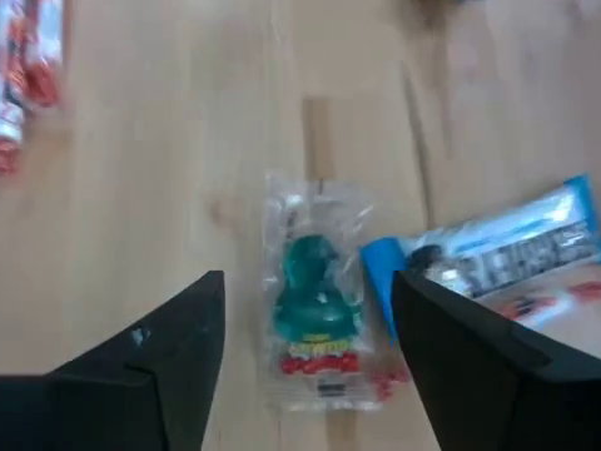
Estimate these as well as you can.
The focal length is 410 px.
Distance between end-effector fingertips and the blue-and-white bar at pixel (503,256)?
72 millimeters

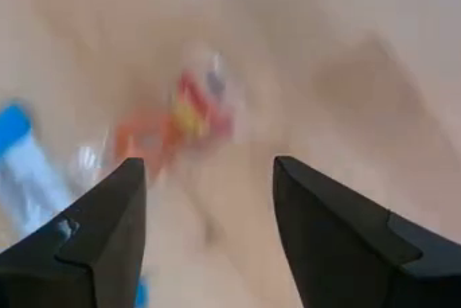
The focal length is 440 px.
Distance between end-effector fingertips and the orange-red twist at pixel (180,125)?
55 millimeters

